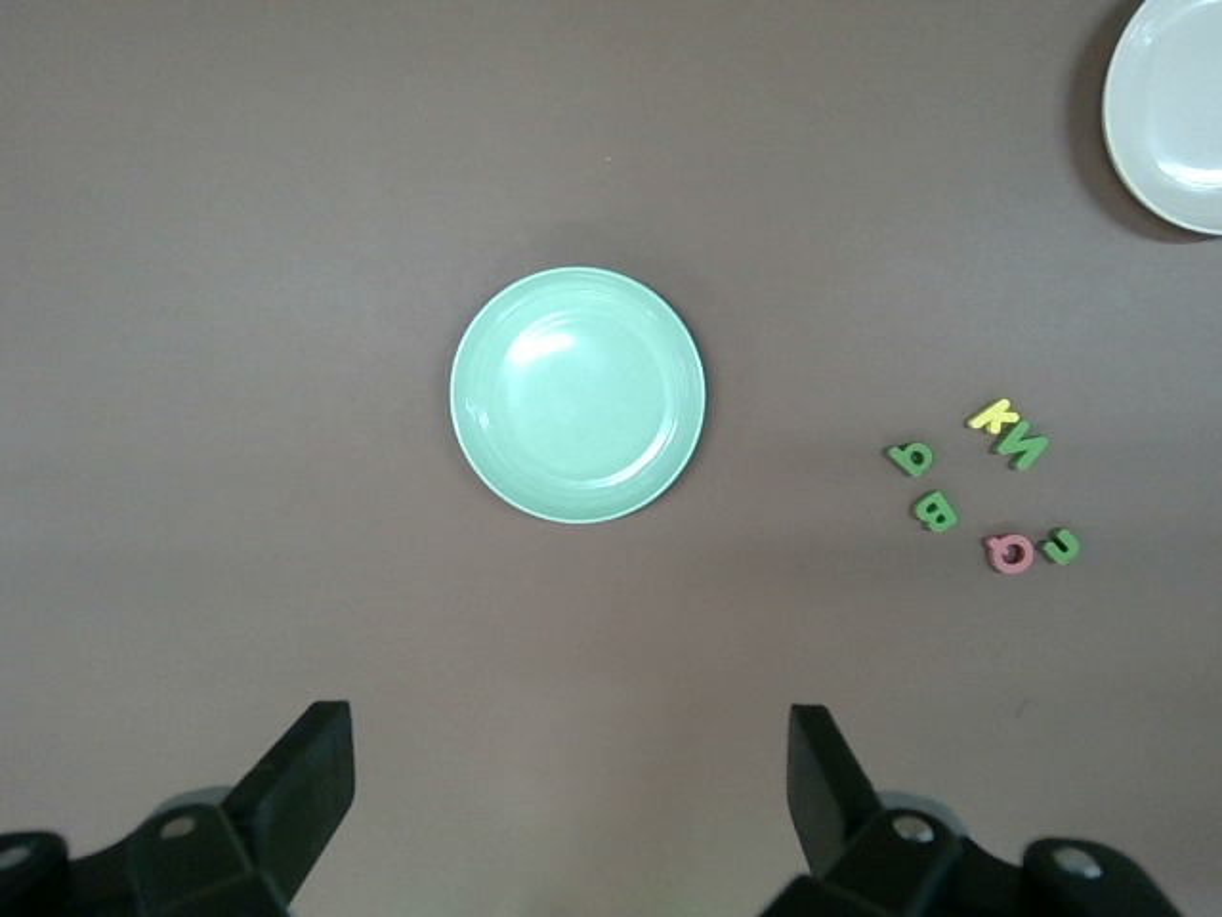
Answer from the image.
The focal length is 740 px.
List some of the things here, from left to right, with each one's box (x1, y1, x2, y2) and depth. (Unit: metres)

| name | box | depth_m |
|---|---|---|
| mint green plate | [451, 267, 705, 523] | 0.599 |
| green letter | [886, 441, 934, 478] | 0.600 |
| green letter | [913, 491, 957, 533] | 0.603 |
| pink letter | [983, 535, 1035, 575] | 0.606 |
| green letter | [993, 420, 1048, 470] | 0.589 |
| green letter | [1039, 527, 1081, 565] | 0.600 |
| white plate | [1104, 0, 1222, 235] | 0.541 |

